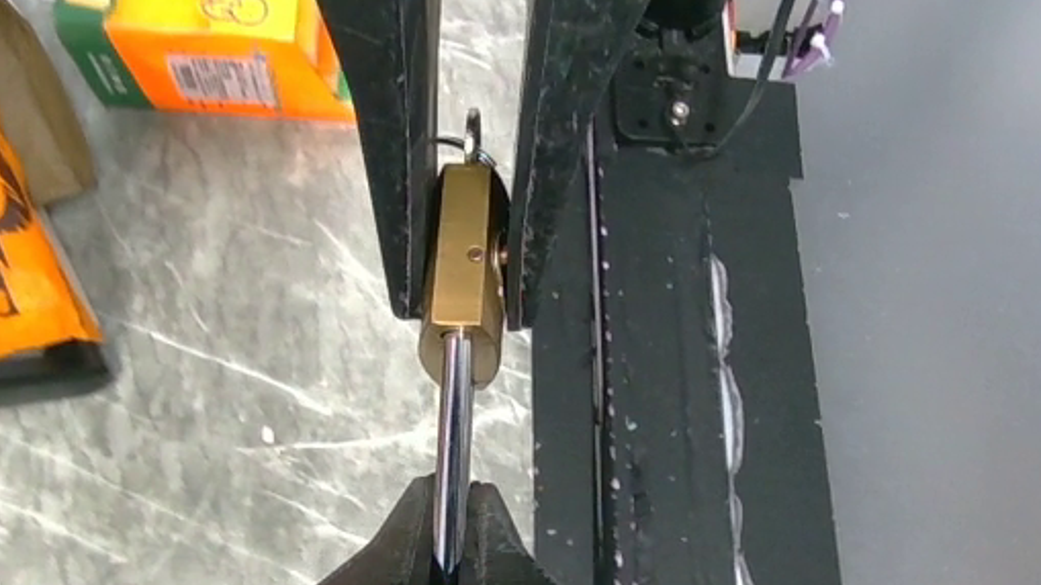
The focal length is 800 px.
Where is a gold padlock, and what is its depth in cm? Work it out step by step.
Pixel: (465, 285)
Endpoints: (430, 269), (501, 276)
Size in pixels = sqrt((501 - 430)^2 + (276 - 269)^2) = 71 px
Physical size ≈ 1.1 cm
Distance from the camera = focal length * physical size / size in pixels = 800 * 1.1 / 71 = 12.4 cm
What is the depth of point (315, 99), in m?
0.43
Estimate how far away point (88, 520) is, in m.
0.38
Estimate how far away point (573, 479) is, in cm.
41.4
